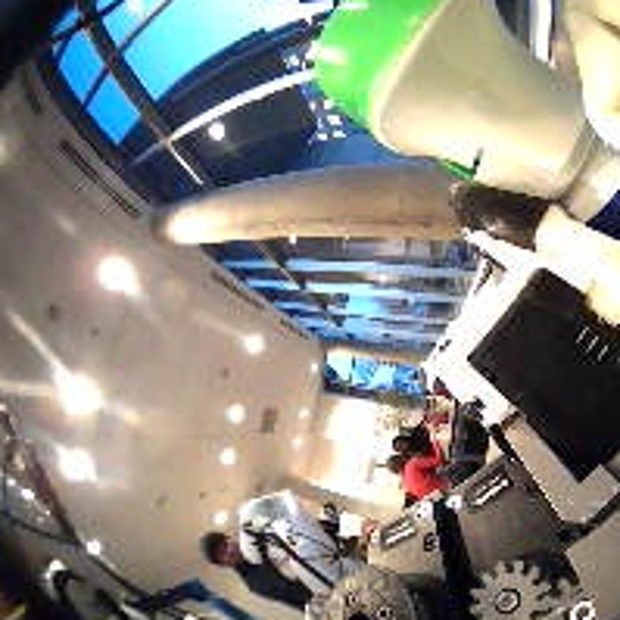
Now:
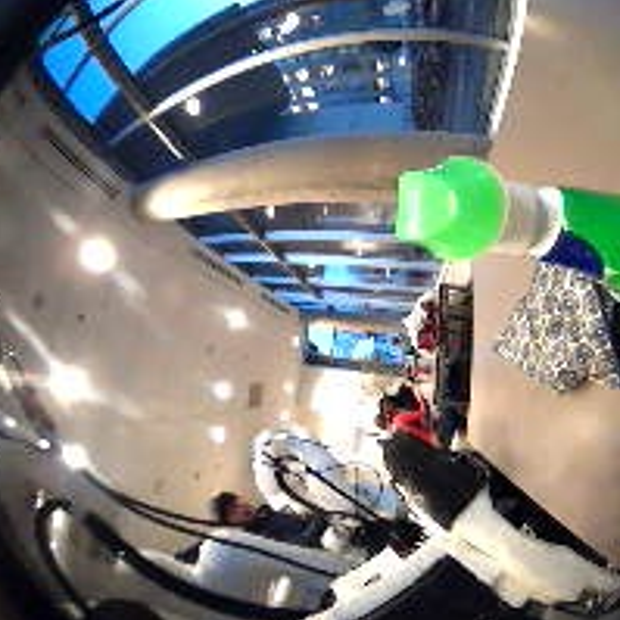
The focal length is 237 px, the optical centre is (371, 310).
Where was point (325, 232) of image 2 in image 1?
[348, 263]
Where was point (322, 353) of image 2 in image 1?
[340, 379]
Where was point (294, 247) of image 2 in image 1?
[316, 277]
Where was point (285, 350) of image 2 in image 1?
[302, 376]
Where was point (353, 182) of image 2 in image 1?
[377, 216]
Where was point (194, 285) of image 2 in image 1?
[213, 308]
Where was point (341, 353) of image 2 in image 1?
[359, 380]
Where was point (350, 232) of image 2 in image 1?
[373, 263]
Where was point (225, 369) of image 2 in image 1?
[240, 393]
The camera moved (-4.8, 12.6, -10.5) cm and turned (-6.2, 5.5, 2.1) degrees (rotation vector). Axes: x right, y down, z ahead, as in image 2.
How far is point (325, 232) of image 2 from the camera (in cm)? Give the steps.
In image 1: (348, 263)
Lens distortion: small
With the camera's turn undone = (348, 263) rotated by (6.2, -5.5, -2.1) degrees = (321, 236)
Shift in x = 321 - 325 = -4 px, too small to triangulate
Depth: about 348.7 cm
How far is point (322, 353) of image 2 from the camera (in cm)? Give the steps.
In image 1: (340, 379)
Lens distortion: small
With the camera's turn undone = (340, 379) rotated by (6.2, -5.5, -2.1) degrees = (320, 354)
Shift in x = 320 - 322 = -2 px, too small to triangulate
Depth: about 665.3 cm
